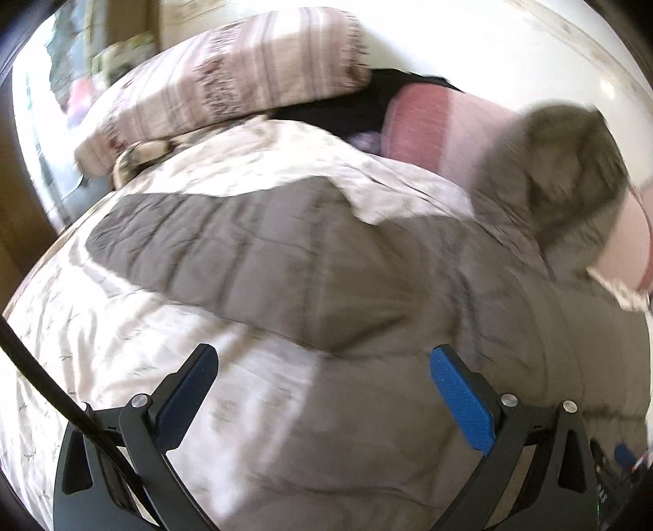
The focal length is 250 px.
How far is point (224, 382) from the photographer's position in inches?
6.51

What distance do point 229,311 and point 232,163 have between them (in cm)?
31.6

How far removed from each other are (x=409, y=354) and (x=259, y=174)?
1.091ft

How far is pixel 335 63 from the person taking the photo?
31.7 cm

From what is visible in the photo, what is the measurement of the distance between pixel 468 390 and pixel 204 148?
49.4 cm

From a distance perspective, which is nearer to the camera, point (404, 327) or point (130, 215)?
point (404, 327)

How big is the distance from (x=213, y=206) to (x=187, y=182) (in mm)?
137

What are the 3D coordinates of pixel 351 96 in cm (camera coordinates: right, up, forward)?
(5.2, 35.2, 41.0)

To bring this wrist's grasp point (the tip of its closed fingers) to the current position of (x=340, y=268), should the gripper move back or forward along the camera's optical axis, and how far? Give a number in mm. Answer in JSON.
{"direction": "forward", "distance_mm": 54}

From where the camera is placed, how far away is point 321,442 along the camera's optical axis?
0.396 feet

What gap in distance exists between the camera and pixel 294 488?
0.328 ft

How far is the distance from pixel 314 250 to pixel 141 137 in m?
0.502

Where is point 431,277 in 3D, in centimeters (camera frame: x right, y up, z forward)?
(10.1, -0.4, 22.5)

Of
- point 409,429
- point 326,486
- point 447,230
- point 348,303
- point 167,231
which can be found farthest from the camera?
point 447,230

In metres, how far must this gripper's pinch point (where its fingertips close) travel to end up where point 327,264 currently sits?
0.069

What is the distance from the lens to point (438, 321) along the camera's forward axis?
0.184 metres

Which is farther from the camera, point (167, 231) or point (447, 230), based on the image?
point (447, 230)

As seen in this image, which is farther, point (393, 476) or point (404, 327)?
point (404, 327)

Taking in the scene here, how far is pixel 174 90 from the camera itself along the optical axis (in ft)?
1.038

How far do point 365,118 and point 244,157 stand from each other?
24.8 cm

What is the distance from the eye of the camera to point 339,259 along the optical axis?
18.8 centimetres

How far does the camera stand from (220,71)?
30.9 cm

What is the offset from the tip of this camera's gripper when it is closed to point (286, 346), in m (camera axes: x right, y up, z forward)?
(-0.031, -0.024, 0.063)

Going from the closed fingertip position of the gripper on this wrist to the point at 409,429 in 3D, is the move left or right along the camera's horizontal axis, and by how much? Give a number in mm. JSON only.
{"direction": "right", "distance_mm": 51}

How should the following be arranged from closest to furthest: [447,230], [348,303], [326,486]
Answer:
[326,486]
[348,303]
[447,230]

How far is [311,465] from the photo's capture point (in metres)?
0.111

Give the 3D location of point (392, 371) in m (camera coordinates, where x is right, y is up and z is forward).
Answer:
(0.044, -0.065, 0.153)
